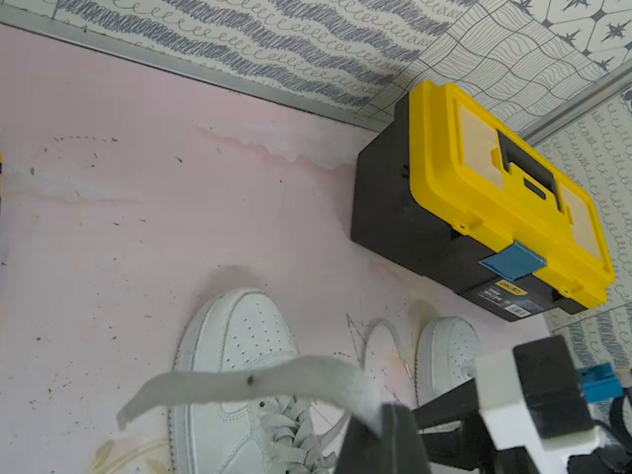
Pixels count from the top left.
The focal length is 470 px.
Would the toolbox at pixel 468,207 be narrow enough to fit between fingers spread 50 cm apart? Yep
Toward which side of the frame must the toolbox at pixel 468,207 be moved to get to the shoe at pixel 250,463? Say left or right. Left
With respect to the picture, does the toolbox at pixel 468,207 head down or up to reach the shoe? Down
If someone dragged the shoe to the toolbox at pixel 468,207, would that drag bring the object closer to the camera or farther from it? Farther
